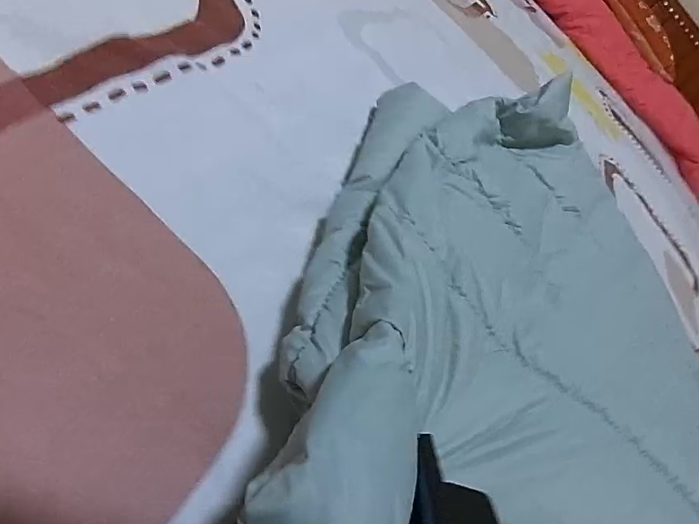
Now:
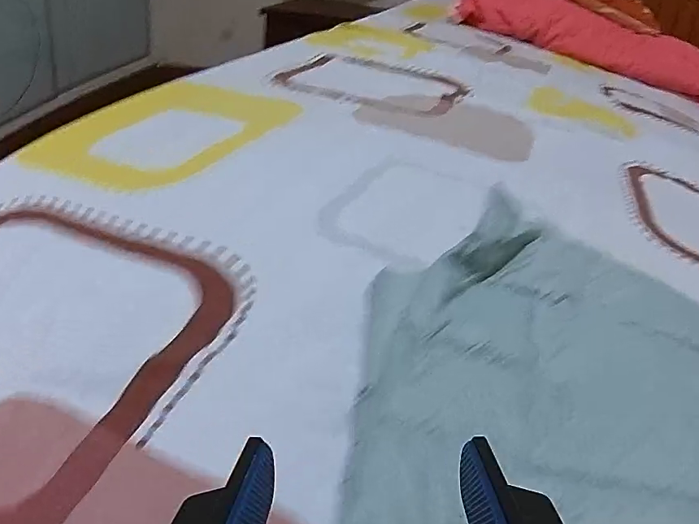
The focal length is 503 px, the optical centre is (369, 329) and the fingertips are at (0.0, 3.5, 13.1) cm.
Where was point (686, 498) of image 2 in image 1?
[648, 458]
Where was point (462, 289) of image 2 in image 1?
[493, 142]
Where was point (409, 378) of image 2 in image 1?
[429, 190]
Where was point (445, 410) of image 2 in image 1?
[457, 246]
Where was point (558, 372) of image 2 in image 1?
[556, 273]
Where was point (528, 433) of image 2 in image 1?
[524, 314]
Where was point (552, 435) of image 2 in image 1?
[543, 331]
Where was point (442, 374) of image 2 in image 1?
[463, 205]
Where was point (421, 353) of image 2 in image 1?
[443, 172]
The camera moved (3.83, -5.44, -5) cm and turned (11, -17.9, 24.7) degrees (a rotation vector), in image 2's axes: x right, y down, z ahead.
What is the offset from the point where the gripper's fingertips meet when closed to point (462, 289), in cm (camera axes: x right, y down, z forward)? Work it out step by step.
Match in image 1: (493, 142)
Lens distortion: too large to triangulate
Depth by eye ≈ 25.9 cm
Right of the camera = (x − centre x) × depth / focal length = (462 − 369) × 25.9 / 503 = 4.8 cm
Down from the camera = (y − centre y) × depth / focal length = (289 − 329) × 25.9 / 503 = -2.1 cm
Offset = (right, down, depth) − fingertips = (4.8, -2.1, 25.9) − (0.0, 3.5, 13.1) = (4.8, -5.6, 12.8) cm
Is that point where the fingertips would close? no
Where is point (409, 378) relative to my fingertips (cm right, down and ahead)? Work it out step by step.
Match in image 1: (429, 190)
Lens distortion: small
With the camera's turn undone = (429, 190) rotated by (-11, 17.9, -24.7) degrees = (542, 235)
Shift in y = 235 − 378 = -143 px
Pixels from centre = 235 − 329 = -94 px
Depth = (focal length × move down − pixels from centre × move ahead) / shift = (503 × (-5.44) − (-94) × (-5)) / (-143) = (-2736.32 − 470) / (-143) = -3206.32 / (-143) = 22.4 cm
Right of the camera = (x − centre x) × depth / focal length = (409 − 369) × 22.4 / 503 = 1.8 cm
Down from the camera = (y − centre y) × depth / focal length = (378 − 329) × 22.4 / 503 = 2.2 cm
Offset = (right, down, depth) − fingertips = (1.8, 2.2, 22.4) − (0.0, 3.5, 13.1) = (1.8, -1.3, 9.3) cm
Is that point where the fingertips would close? no
